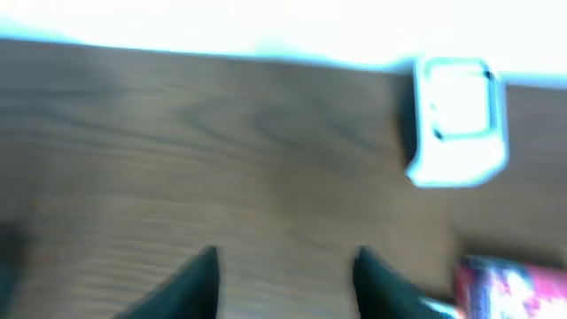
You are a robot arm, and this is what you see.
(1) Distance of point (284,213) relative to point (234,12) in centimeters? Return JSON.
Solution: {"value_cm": 23.3}
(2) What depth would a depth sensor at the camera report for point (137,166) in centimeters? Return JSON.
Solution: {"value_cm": 34.1}
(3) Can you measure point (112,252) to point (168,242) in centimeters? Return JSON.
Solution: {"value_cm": 5.9}
